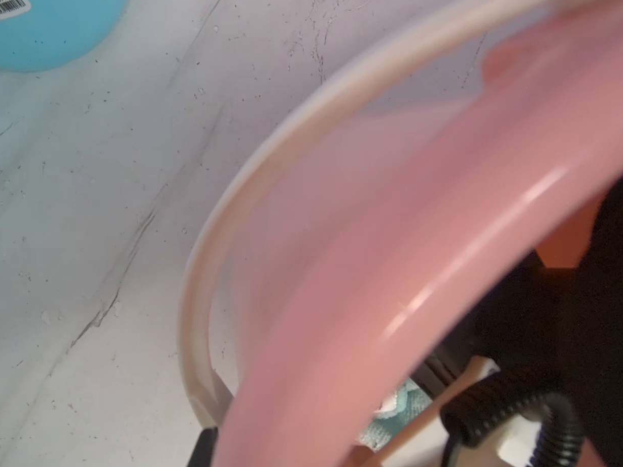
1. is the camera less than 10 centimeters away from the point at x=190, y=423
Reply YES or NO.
NO.
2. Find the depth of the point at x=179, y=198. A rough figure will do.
26 centimeters, roughly.
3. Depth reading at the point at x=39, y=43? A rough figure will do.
It's about 22 centimeters away.
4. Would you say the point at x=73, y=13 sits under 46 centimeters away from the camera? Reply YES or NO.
YES.
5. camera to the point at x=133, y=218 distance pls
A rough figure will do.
About 25 centimeters from the camera.
